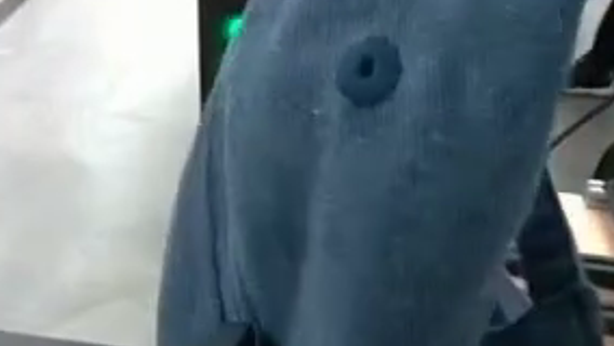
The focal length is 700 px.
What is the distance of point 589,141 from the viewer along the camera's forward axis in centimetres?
242.2

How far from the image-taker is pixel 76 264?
1748 millimetres

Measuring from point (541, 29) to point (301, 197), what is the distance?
3.9 cm

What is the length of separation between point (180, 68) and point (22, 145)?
25.91 inches

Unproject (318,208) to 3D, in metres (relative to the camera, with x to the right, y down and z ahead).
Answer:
(0.002, 0.005, 0.097)

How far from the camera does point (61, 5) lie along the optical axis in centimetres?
291.1

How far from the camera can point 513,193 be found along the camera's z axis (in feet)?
0.288

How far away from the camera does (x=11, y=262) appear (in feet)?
5.711

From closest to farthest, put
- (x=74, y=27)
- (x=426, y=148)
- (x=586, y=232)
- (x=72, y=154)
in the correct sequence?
(x=426, y=148), (x=586, y=232), (x=72, y=154), (x=74, y=27)

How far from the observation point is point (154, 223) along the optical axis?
189.4 cm

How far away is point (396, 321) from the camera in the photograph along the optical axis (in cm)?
9.2

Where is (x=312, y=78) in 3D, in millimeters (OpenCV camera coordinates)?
(1, -12, 96)

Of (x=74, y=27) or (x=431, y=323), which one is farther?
(x=74, y=27)

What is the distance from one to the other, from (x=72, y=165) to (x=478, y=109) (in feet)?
6.896

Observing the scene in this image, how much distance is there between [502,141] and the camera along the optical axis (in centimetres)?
8.5

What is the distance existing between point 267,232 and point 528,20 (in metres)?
0.046

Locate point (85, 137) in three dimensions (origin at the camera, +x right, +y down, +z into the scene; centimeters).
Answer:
(-64.9, -9.9, 219.1)

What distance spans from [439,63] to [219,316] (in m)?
0.055

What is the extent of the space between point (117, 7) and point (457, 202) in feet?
9.923

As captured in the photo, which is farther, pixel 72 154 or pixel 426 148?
pixel 72 154

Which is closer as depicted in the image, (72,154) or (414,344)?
(414,344)

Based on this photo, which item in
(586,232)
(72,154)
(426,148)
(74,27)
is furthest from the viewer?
(74,27)

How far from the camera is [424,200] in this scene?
8.8 centimetres
